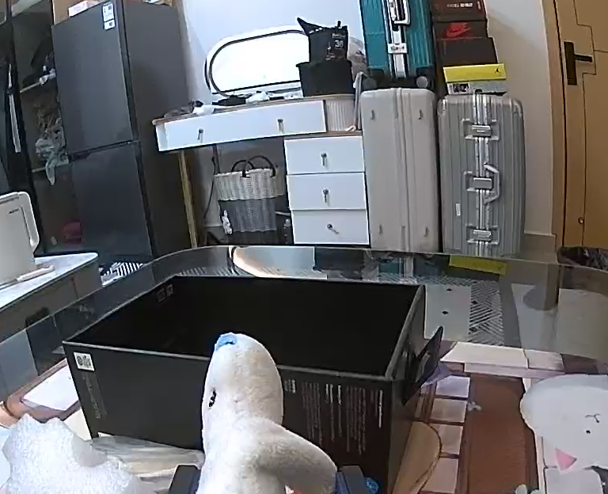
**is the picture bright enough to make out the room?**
yes, the room is well lit and easy to make out, though fine details look a bit soft.

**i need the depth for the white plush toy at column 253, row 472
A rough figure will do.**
approx. 9 centimetres

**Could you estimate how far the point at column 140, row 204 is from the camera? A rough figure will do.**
approx. 237 centimetres

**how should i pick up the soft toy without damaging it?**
grip it gently around the body

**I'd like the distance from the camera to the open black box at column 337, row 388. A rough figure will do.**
approx. 19 centimetres

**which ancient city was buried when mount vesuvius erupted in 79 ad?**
pompeii was buried by the eruption, along with nearby towns like herculaneum.

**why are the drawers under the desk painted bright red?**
they aren't red, the desk drawers are white.

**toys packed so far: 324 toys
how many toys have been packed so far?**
324 toys

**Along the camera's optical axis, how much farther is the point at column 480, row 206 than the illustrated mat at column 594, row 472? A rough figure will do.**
approx. 164 centimetres

